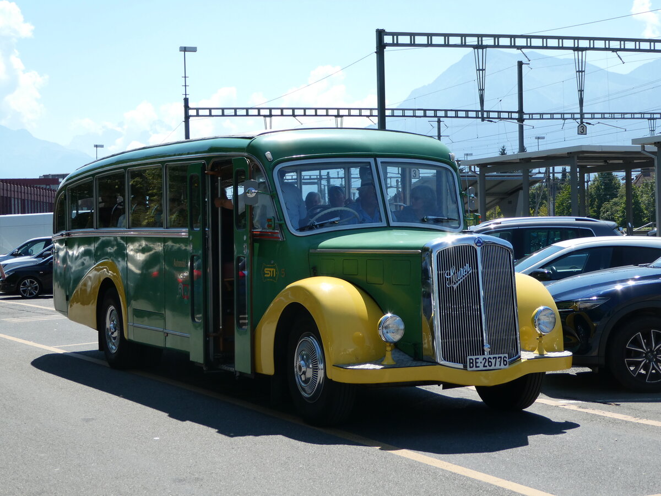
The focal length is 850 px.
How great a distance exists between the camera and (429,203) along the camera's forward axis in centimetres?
846

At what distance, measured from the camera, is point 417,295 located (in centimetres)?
695

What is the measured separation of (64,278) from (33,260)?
12.7 meters

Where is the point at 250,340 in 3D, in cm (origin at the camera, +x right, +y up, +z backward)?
(-75, -88, -809)

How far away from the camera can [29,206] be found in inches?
2825

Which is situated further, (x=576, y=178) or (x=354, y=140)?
(x=576, y=178)

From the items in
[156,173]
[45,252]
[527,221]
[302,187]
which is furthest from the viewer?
[45,252]

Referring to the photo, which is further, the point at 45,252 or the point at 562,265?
the point at 45,252

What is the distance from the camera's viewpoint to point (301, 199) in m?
8.06

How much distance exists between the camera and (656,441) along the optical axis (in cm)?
673

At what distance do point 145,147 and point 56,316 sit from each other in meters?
9.29

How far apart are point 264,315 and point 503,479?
2979 mm

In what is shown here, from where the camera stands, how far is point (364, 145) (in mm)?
8289

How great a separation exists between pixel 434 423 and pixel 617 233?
8393 millimetres

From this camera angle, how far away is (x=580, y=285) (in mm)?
9344

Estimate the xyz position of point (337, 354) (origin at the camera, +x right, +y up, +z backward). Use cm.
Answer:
(6, -85, -680)

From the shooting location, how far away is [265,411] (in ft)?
26.4

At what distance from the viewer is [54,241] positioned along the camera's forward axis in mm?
13727

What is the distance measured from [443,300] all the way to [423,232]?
1.11 meters

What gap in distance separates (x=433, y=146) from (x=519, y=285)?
1.94 m

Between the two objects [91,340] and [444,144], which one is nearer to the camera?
[444,144]

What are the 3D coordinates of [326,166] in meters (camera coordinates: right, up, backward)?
(-0.03, 0.77, -8.14)

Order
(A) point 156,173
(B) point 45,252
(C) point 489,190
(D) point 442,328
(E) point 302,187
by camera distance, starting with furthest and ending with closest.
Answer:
1. (C) point 489,190
2. (B) point 45,252
3. (A) point 156,173
4. (E) point 302,187
5. (D) point 442,328
